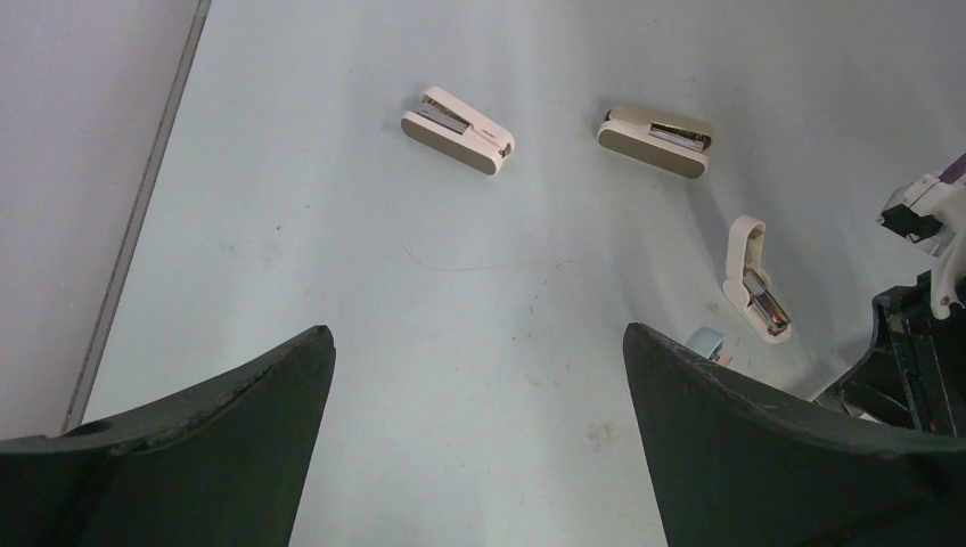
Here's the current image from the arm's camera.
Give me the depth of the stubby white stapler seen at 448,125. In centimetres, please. 45.4cm
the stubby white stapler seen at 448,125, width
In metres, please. 0.048m
